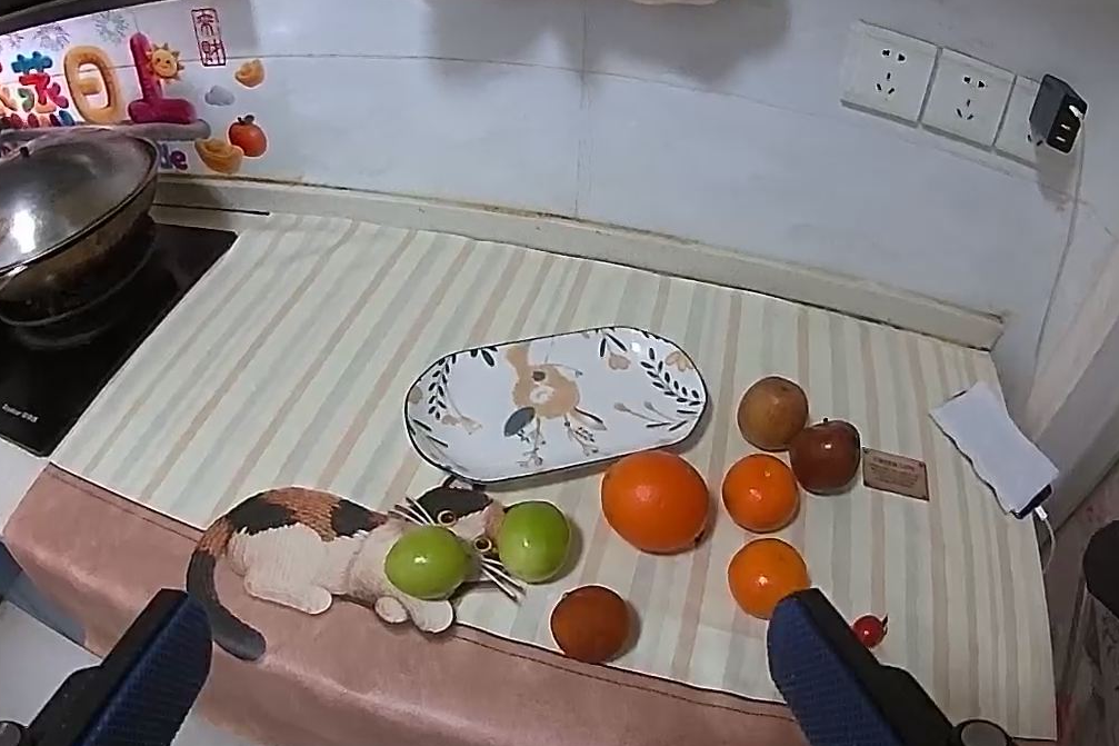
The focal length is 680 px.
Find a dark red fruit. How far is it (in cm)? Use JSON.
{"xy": [590, 622], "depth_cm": 45.7}
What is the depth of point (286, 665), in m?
0.477
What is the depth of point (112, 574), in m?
0.525
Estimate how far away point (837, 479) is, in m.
0.535
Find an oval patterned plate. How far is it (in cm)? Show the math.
Position in the image: (471, 436)
Opposite edges: (407, 429), (703, 382)
Size in the image = √((703 − 407)² + (429 − 382)²) = 300 px
Actual size ≈ 28.3 cm
Depth = focal length × actual size / size in the image = 680 × 28.3 / 300 = 64.1 cm
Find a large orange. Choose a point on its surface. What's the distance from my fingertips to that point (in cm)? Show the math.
Where the fingertips would meet: pixel (484, 572), depth ≈ 13.1 cm
Large orange: pixel (655, 503), depth ≈ 50.0 cm
Ahead = object depth − fingertip depth = 50.0 − 13.1 = 36.9 cm
Right of the fingertips ≈ 12.8 cm
Down from the fingertips ≈ 4.7 cm
Distance = √(ahead² + right² + down²) = √(36.9² + 12.8² + 4.7²) = 39.3 cm
